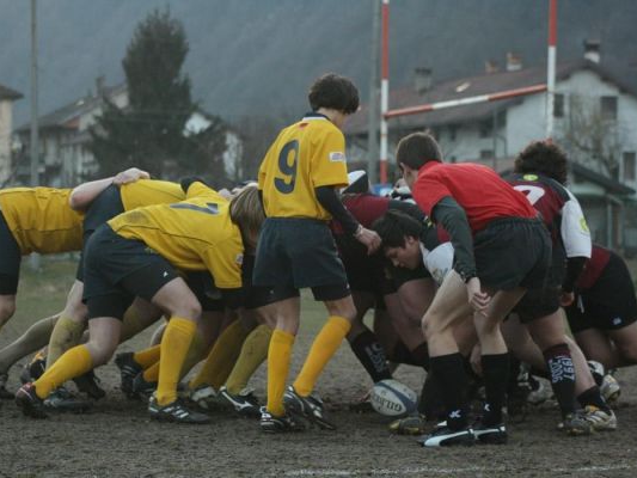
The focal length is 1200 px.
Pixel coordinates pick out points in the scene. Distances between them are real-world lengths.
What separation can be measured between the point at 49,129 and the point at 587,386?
6549 centimetres

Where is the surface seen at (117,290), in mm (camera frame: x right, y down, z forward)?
(-1220, 316, 7300)

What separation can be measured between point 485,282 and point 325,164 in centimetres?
118

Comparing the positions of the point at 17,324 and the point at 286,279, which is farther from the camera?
the point at 17,324

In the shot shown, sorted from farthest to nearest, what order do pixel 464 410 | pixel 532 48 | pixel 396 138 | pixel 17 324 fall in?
pixel 532 48 → pixel 396 138 → pixel 17 324 → pixel 464 410

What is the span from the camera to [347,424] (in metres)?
7.28

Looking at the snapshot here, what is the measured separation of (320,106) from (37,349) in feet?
9.42

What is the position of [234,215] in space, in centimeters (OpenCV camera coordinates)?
(-50, -14, 725)

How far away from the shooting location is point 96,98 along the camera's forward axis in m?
62.8

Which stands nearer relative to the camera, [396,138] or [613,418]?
[613,418]

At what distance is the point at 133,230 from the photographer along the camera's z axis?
725 centimetres

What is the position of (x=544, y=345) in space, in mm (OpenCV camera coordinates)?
(1317, 624, 7005)

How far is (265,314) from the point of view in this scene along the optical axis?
7.41 meters

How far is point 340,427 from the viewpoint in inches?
282

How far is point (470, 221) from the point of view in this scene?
631 centimetres

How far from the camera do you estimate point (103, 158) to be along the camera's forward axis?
5053 cm

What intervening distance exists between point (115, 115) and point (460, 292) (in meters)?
46.2

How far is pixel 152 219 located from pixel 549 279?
94.4 inches

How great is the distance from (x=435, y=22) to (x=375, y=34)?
6036cm

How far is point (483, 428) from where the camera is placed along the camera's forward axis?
6.49 meters

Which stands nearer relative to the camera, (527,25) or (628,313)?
(628,313)

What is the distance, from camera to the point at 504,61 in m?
72.9

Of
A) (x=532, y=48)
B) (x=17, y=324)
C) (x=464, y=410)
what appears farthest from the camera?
(x=532, y=48)
